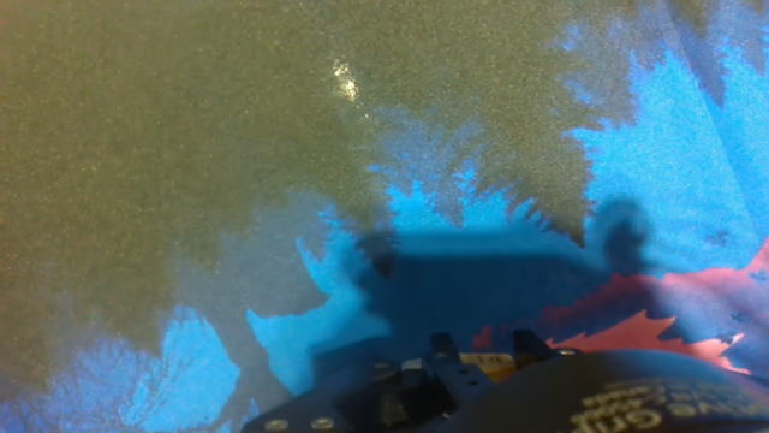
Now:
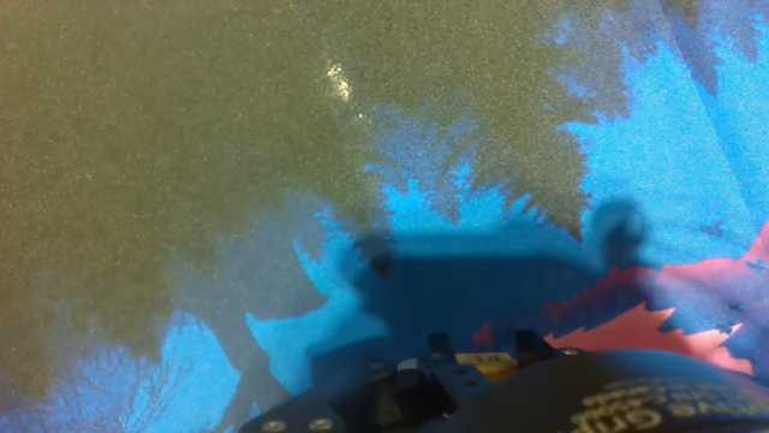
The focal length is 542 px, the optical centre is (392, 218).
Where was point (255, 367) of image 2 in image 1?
[254, 363]
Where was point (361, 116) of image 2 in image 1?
[367, 116]
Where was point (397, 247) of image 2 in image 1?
[399, 248]
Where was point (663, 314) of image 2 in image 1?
[665, 322]
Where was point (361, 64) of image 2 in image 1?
[368, 64]
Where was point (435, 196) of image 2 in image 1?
[439, 198]
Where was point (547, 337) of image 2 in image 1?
[547, 341]
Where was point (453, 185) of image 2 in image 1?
[457, 188]
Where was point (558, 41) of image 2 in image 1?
[566, 47]
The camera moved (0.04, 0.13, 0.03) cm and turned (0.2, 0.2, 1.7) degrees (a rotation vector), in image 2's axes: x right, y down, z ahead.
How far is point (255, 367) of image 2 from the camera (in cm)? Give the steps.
In image 1: (254, 363)
Lens distortion: small
Corrected for the turn = (254, 363) rotated by (-0.2, -0.2, -1.7) degrees = (256, 369)
Disparity in y = 369 - 367 = 2 px, too small to triangulate
Depth ≈ 24.3 cm
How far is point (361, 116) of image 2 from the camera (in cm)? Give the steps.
In image 1: (367, 116)
Lens distortion: small
Corrected for the turn = (367, 116) rotated by (-0.2, -0.2, -1.7) degrees = (362, 119)
Disparity in y = 119 - 116 = 3 px, too small to triangulate
Depth ≈ 23.8 cm
